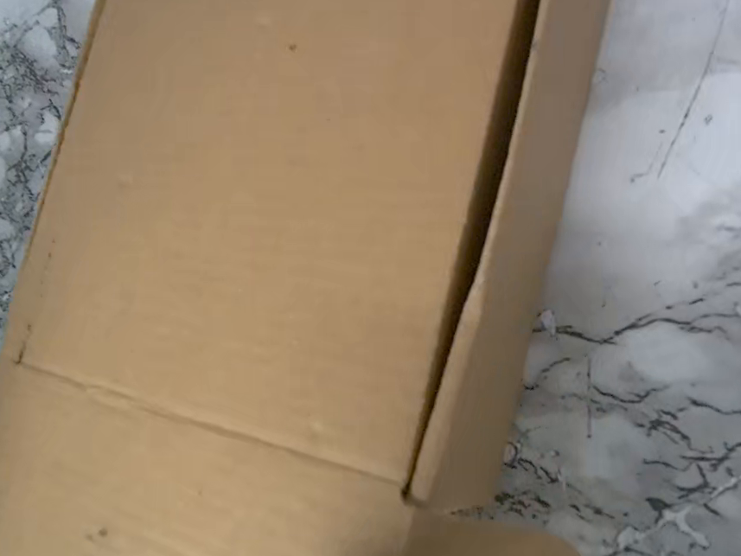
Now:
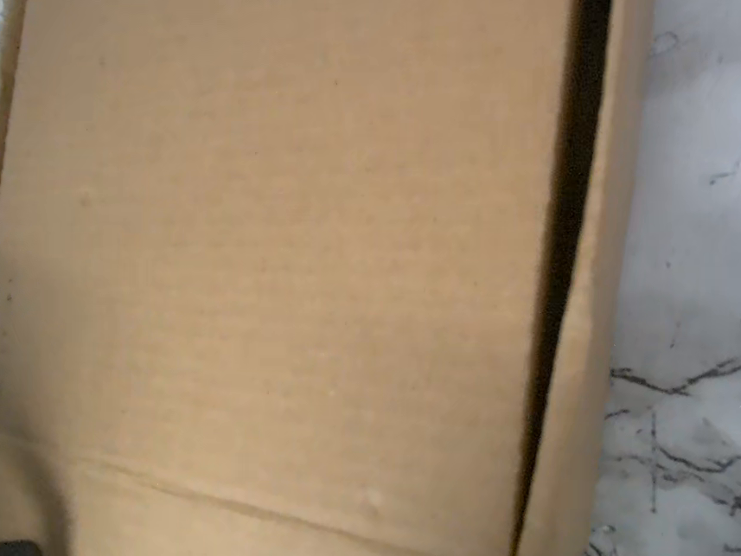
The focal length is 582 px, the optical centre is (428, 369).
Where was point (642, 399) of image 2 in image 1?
[580, 349]
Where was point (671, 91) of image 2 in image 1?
[601, 112]
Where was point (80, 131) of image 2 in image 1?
[139, 138]
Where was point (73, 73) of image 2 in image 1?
[134, 95]
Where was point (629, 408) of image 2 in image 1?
[570, 356]
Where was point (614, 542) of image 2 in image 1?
[558, 464]
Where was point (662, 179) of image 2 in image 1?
[595, 179]
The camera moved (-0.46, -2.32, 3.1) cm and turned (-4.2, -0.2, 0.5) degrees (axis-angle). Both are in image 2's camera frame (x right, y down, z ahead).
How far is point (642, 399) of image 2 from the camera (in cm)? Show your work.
Match in image 1: (580, 349)
Lens distortion: small
With the camera's turn undone = (580, 349) rotated by (4.2, 0.2, -0.5) degrees = (583, 305)
Parallax in y = 305 - 399 = -94 px
Pixels from centre = 305 - 369 = -64 px
Depth = (focal length * move down - pixels from centre * move ahead) / parallax = (582 * (-2.32) - (-64) * 3.1) / (-94) = (-1350.24 - (-198.4)) / (-94) = -1151.84 / (-94) = 12.3 cm
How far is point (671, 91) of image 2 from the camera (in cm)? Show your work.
Match in image 1: (601, 112)
Lens distortion: small, but non-square pixels can throw off triangulation
Depth by eye ≈ 12.8 cm
